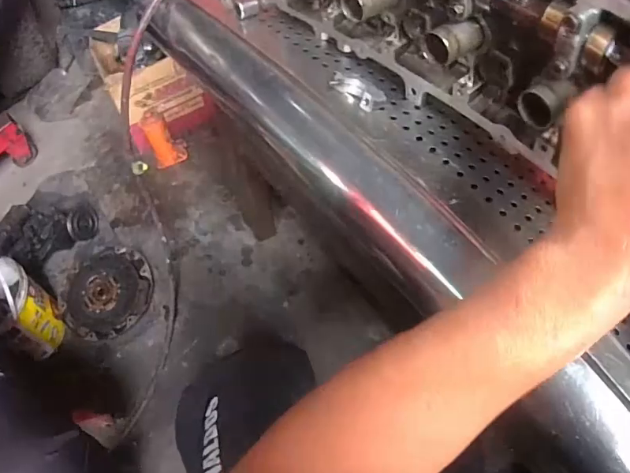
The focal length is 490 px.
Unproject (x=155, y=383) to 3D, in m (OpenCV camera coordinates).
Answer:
(-0.333, 0.300, 0.936)

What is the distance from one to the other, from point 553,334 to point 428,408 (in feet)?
0.236

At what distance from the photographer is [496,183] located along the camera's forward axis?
0.386m

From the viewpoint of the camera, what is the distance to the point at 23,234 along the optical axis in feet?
3.629

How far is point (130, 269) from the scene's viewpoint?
1.041 meters

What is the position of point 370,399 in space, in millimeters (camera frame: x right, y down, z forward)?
(29, 84, 241)

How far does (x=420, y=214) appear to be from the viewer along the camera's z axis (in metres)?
0.371

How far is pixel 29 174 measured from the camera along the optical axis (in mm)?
1249

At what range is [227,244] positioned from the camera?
110.4 centimetres

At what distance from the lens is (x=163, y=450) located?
2.821ft

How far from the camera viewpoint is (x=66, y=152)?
1300mm

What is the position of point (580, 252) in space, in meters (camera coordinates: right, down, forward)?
(0.120, 0.006, 0.196)

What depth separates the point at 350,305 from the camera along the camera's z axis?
1.018 metres
